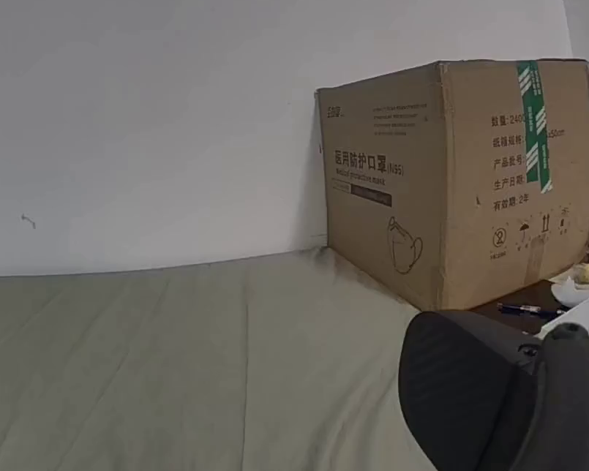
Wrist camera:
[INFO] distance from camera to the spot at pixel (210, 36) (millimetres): 1106
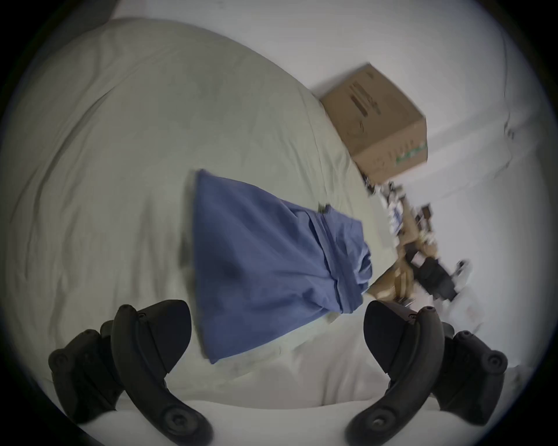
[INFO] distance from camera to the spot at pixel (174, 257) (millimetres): 127
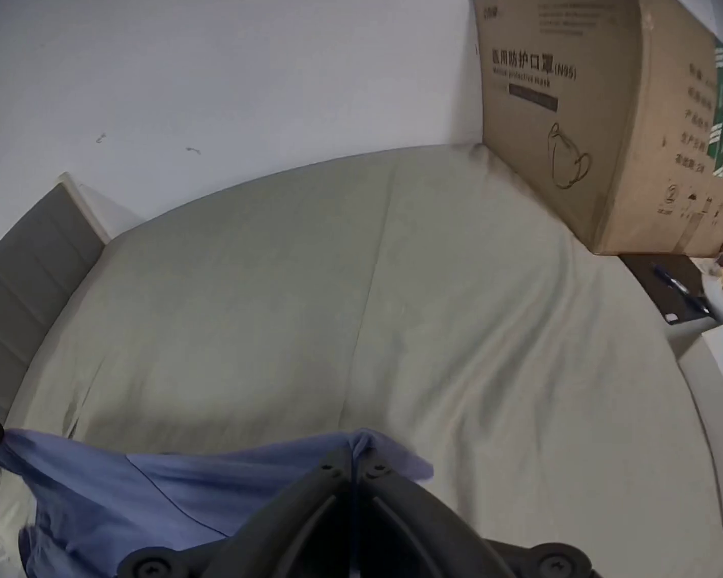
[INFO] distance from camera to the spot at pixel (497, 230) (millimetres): 469
